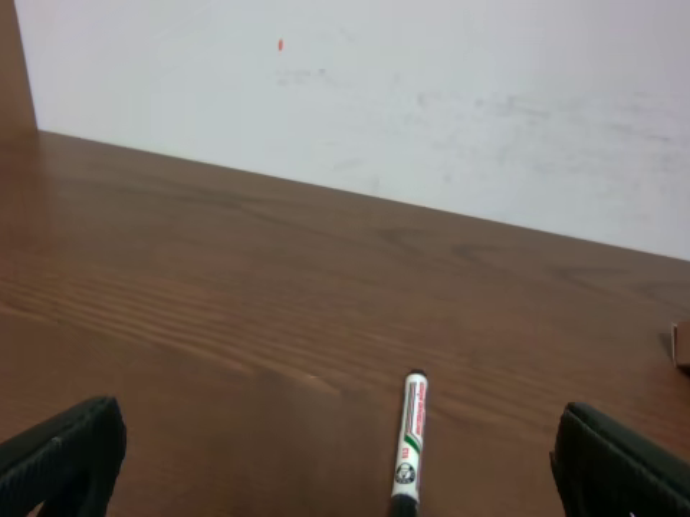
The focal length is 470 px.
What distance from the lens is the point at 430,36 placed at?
0.531 metres

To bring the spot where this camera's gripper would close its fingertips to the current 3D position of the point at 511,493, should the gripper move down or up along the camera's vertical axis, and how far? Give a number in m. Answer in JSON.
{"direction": "down", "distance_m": 0.106}

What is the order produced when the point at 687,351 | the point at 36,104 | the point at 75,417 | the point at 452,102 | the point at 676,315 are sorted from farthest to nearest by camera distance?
the point at 36,104 > the point at 452,102 > the point at 676,315 > the point at 687,351 > the point at 75,417

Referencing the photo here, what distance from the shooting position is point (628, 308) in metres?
0.472

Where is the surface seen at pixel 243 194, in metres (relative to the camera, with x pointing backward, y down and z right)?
(-0.603, -0.083, -0.131)

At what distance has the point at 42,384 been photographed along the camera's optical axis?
0.302m

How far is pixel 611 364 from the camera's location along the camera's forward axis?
0.392m

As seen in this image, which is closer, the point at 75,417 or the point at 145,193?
the point at 75,417

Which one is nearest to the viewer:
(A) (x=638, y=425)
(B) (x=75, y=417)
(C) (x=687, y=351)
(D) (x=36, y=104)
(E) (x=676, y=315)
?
(B) (x=75, y=417)

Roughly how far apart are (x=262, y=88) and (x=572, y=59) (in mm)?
369

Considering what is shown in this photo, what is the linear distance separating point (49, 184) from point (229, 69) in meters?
0.267

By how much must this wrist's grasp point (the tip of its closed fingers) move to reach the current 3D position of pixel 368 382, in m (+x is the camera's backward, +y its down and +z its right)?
(-0.245, 0.057, 0.020)

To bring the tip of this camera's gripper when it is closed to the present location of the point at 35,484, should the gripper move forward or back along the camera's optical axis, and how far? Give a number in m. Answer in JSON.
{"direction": "back", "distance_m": 0.027}

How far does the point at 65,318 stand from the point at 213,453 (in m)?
0.179

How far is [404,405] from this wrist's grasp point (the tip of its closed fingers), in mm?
229

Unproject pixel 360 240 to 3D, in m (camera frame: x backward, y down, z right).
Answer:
(-0.529, -0.020, 0.017)

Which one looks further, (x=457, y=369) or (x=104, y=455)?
(x=457, y=369)

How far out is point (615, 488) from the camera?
0.076m

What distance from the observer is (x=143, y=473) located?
25.7cm

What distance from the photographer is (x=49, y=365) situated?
12.49 inches

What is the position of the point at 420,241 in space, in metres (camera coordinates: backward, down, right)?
(-0.542, -0.019, 0.087)

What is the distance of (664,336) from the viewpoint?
437mm

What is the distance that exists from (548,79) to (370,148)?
0.724ft

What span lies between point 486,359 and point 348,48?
39.5 centimetres

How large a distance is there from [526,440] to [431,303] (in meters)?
0.154

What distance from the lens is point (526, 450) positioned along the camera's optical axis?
12.01 inches

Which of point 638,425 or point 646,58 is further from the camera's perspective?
point 646,58
